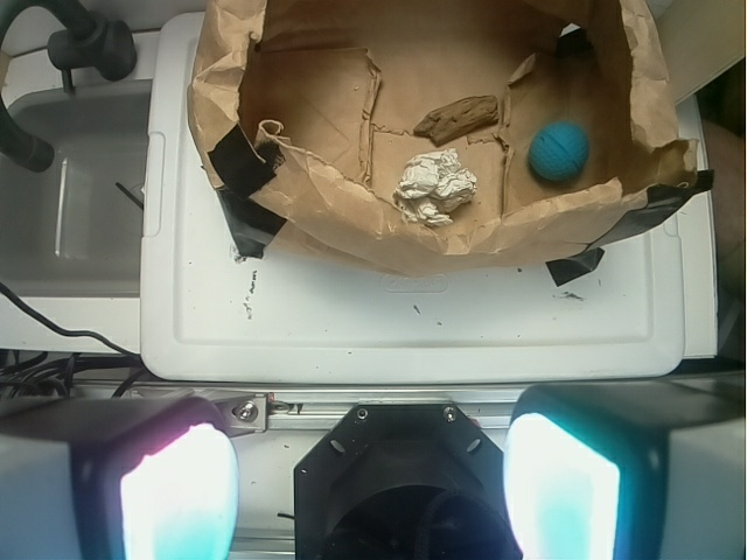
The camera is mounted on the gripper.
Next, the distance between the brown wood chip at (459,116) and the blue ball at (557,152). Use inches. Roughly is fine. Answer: 3 in
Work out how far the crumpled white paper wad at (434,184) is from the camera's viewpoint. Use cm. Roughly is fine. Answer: 25 cm
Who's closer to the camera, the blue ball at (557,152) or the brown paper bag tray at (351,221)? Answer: the brown paper bag tray
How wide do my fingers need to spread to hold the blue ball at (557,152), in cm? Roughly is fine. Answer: 4 cm
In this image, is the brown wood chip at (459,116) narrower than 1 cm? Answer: no
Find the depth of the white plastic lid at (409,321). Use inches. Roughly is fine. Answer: 11 in
